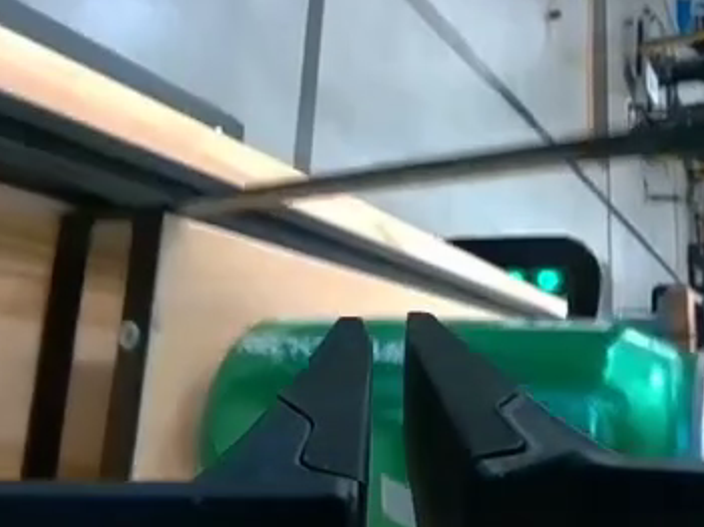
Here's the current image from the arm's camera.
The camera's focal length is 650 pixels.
Q1. Does the spot at pixel (147,223) appear closer to the camera than the spot at pixel (510,9) in this picture? Return a boolean.
A1. true

Q2. Please tell me the depth of the spot at pixel (396,147) as seen from the camera.
A2. I'd estimate 2.22 m.

Q3. Distance from the spot at pixel (191,181) to the spot at pixel (396,147)?
A3. Just about 2.06 m.

Q4. Report the depth value at the spot at pixel (171,469).
A4. Approximately 0.17 m.

Q5. What is the distance between the camera and the spot at pixel (540,117)?
A5. The depth is 3.62 m.

Q6. Can you tell how far the spot at pixel (518,15) is from the camera?
A6. I'd estimate 3.42 m.

